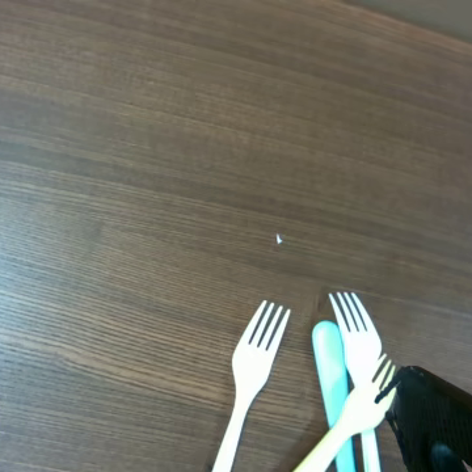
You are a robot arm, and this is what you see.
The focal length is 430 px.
Question: Please report the left/right offset of the white fork at pixel (255, 353) from the gripper.
Answer: Right by 1.6 inches.

Question: Along the gripper's forward direction, how far do the fingertips have left to the white fork at pixel (255, 353)?
Answer: 6.0 inches.

